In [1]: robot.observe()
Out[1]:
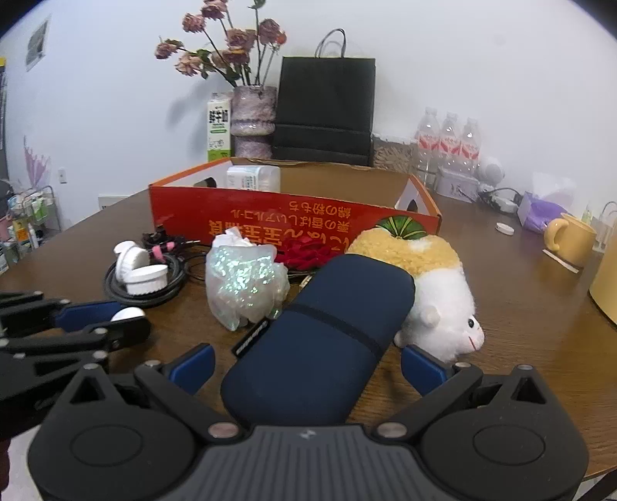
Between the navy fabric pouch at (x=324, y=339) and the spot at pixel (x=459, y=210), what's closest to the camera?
navy fabric pouch at (x=324, y=339)

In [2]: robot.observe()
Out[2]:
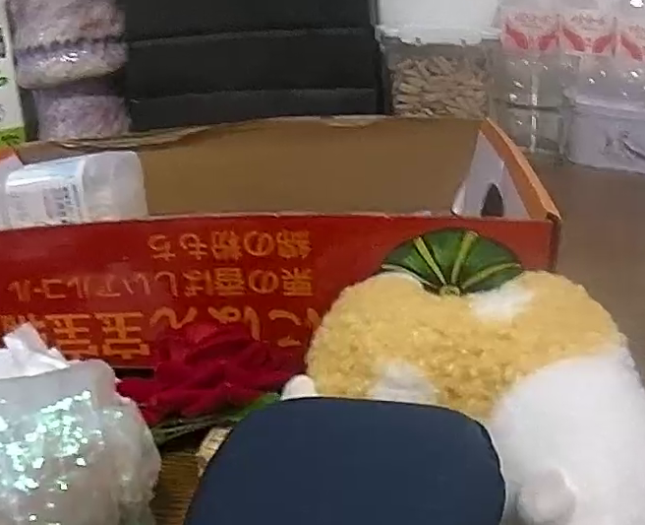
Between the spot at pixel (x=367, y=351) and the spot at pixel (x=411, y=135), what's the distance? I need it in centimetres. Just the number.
28.4

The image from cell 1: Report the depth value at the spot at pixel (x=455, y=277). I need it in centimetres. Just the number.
20.1

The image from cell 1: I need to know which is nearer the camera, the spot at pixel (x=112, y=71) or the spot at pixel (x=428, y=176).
spot at pixel (x=428, y=176)

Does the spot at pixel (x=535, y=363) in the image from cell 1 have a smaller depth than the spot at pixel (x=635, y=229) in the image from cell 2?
Yes.

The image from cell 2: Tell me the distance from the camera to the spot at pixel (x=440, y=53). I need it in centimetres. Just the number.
70.4

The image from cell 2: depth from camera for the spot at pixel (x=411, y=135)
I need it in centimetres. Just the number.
48.0

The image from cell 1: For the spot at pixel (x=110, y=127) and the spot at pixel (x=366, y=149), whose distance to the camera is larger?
spot at pixel (x=110, y=127)

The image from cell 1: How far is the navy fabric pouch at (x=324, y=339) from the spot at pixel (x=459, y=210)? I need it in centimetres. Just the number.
53.6

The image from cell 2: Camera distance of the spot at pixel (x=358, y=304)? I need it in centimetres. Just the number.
23.8

